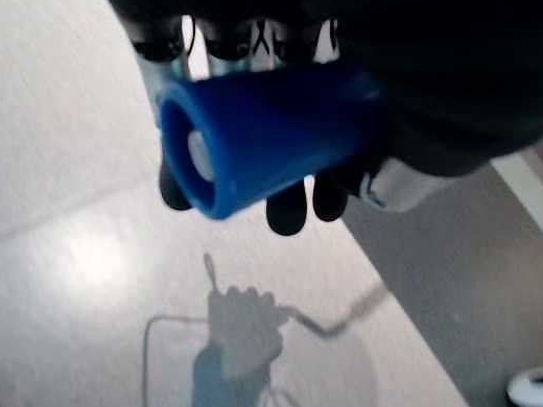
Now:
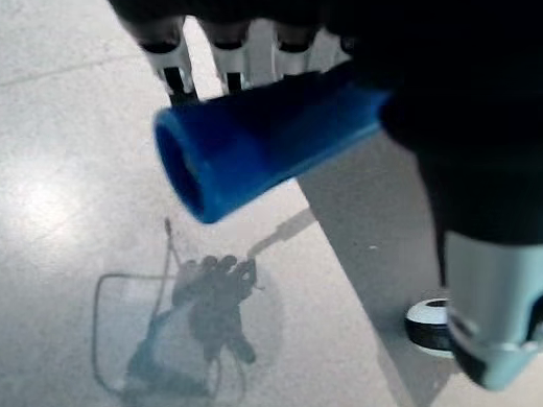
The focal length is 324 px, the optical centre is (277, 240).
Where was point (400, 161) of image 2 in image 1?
[470, 216]
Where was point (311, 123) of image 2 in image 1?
moved
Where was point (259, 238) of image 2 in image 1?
[335, 320]
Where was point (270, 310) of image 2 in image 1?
[356, 401]
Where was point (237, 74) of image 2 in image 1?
moved
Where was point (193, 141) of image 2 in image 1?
moved
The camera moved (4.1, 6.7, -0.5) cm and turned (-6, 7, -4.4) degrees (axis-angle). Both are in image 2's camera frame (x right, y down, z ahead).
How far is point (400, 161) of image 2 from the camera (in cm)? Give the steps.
Match in image 1: (470, 216)
Lens distortion: small
Without the rotation = (470, 216) rotated by (6, -7, 4.4) degrees = (424, 197)
Shift in y = 197 - 161 = 36 px
Pixels from centre = 197 - 240 = -43 px
Depth = (focal length * move down - pixels from centre * move ahead) / shift = (324 * 6.7 - (-43) * (-0.5)) / 36 = (2170.8 - 21.5) / 36 = 2149.3 / 36 = 59.7 cm
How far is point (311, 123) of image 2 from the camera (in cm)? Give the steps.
Match in image 1: it moved, so can't triangulate
Depth ~ 13.0 cm
